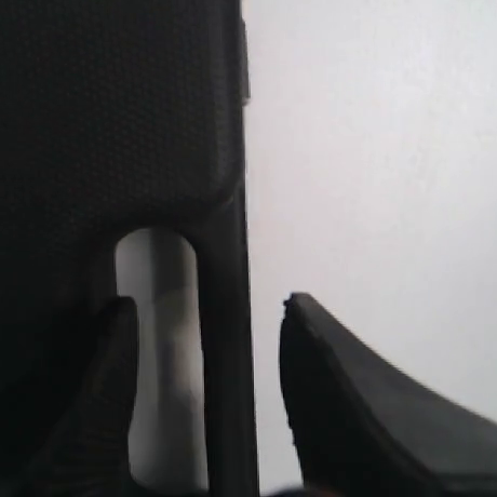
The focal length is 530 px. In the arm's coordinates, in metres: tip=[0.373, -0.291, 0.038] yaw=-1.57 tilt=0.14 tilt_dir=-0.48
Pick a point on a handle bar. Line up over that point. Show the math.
Handle bar: at (230, 357)
Where the gripper would land: (210, 341)
Offset right in the image ≈ 0.004 m
Offset up in the image ≈ -0.003 m
Image right, in the arm's axes = (cos(yaw), sin(yaw)) = (cos(-1.57), sin(-1.57)) = (0.001, -1.000)
Image up, in the arm's axes = (-sin(yaw), cos(yaw)) = (1.000, 0.001)
Move = offset right × image right + offset up × image up = 0.004 × (0.001, -1.000) + (-0.003) × (1.000, 0.001) = (-0.003, -0.004) m
Target = tip + move = (0.373, -0.291) + (-0.003, -0.004) = (0.370, -0.295) m
Length of the move = √((-0.003)² + (-0.004)²) = 0.005 m
Lined up before moving (within 0.02 m)? 0.005 < 0.02, so yes
